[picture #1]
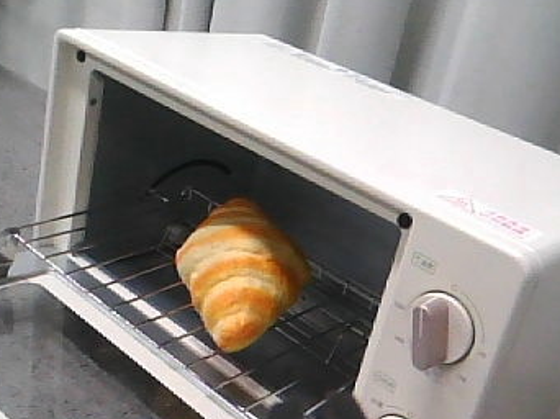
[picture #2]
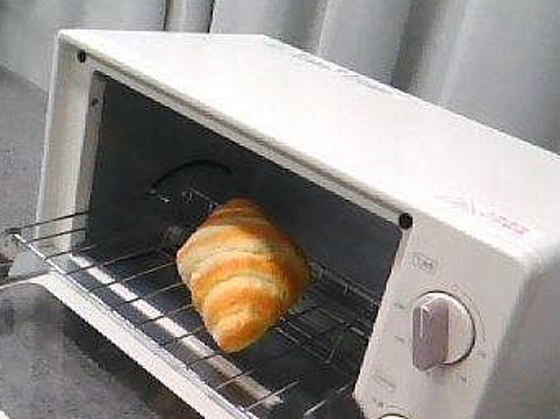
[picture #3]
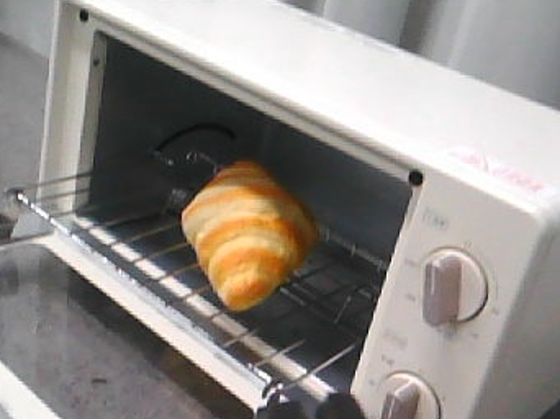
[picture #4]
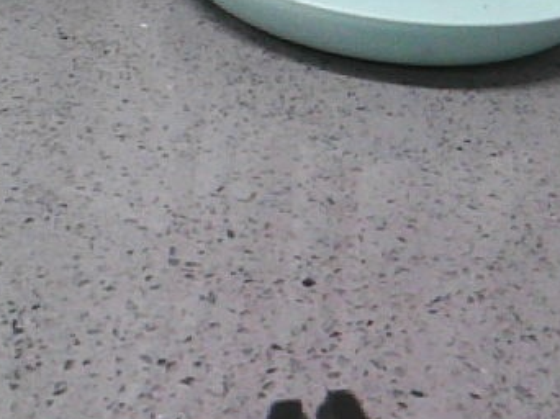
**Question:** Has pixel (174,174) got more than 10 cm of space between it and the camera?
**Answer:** Yep.

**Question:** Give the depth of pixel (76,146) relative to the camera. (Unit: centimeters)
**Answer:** 25.0

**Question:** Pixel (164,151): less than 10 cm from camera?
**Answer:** Nope.

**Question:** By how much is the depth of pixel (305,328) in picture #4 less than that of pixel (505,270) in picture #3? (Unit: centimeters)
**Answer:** 16.2

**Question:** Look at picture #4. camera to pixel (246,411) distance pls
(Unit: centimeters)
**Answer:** 17.2

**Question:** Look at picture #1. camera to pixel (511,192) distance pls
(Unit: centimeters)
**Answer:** 43.1

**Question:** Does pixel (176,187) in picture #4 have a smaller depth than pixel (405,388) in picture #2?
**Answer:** Yep.

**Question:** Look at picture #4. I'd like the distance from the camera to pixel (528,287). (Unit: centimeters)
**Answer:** 21.5

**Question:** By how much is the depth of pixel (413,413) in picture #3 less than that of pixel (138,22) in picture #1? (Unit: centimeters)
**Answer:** 52.5

